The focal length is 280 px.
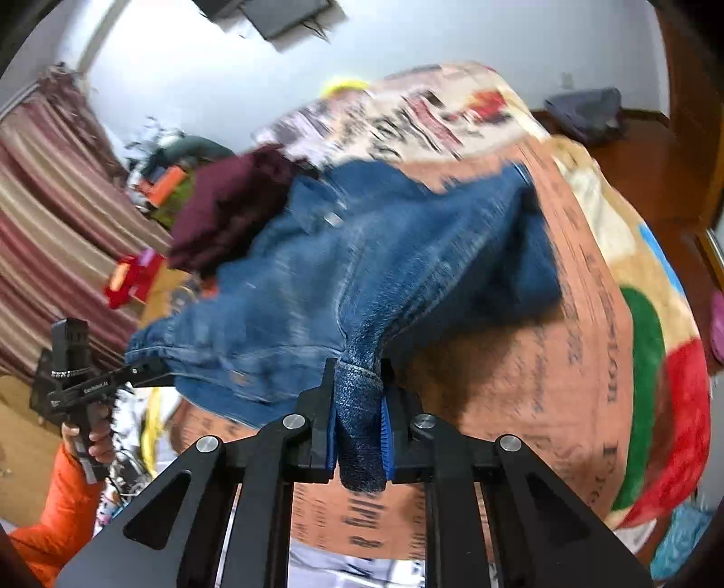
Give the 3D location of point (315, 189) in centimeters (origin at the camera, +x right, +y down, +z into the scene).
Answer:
(-5.6, -16.3, 38.6)

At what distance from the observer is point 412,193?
330 millimetres

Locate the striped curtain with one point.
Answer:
(54,216)

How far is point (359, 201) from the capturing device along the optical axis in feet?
1.146

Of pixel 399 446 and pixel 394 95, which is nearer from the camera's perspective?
pixel 399 446

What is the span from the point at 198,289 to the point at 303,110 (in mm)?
615

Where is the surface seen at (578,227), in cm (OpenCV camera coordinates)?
(19.3, -6.2, 17.4)

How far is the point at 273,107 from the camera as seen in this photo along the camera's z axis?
49.81 inches

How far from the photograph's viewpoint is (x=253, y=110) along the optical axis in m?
1.277

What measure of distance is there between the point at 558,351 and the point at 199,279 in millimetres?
602

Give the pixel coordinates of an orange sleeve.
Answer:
(54, 510)

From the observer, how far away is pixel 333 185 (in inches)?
14.70

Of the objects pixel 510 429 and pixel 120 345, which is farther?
pixel 120 345

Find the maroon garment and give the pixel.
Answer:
[226, 207]

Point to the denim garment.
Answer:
(374, 254)

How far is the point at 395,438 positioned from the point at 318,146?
0.709 metres

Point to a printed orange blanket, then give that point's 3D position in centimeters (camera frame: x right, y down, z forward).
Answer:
(566, 362), at (13.0, 3.8, 12.9)

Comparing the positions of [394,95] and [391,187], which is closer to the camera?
[391,187]

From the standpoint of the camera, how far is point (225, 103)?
4.003 ft

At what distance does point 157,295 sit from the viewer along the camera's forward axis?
31.76 inches

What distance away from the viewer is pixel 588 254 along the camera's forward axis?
15.7 cm

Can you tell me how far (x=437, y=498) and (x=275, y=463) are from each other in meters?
0.039
